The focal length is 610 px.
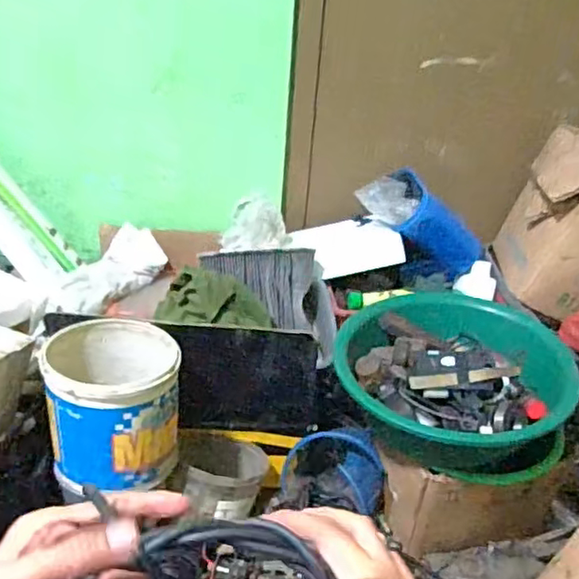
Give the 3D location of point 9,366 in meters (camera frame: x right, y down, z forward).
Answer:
(-0.358, 0.102, 0.784)

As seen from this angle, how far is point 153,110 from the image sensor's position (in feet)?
4.206

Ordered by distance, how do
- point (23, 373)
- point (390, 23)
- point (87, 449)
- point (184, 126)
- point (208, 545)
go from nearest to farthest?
point (208, 545) < point (87, 449) < point (23, 373) < point (390, 23) < point (184, 126)

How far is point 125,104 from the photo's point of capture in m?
1.259

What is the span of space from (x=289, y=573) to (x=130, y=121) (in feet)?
3.642

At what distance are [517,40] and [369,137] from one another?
13.03 inches

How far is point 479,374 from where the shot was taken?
2.865 feet

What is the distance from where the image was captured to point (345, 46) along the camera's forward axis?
116.9 cm

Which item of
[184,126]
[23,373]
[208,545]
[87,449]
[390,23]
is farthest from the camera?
[184,126]

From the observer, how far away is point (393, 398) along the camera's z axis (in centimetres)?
91.7

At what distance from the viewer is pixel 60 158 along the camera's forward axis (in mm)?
1230

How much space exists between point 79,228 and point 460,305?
2.487 feet

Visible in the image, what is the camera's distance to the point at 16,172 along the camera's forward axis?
1.206 meters

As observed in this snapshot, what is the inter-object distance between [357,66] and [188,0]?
0.331 m

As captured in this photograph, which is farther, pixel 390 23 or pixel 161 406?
pixel 390 23

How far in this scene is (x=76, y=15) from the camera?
118.5cm

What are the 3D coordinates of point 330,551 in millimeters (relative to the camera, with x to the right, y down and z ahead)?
(24, 156, 340)

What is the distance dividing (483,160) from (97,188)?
812mm

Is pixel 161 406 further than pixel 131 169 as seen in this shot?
No

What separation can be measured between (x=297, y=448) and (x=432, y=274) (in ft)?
1.361

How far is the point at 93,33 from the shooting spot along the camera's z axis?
3.945 ft

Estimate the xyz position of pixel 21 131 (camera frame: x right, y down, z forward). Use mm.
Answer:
(-493, -281, 1196)

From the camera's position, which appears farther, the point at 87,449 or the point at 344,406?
the point at 344,406
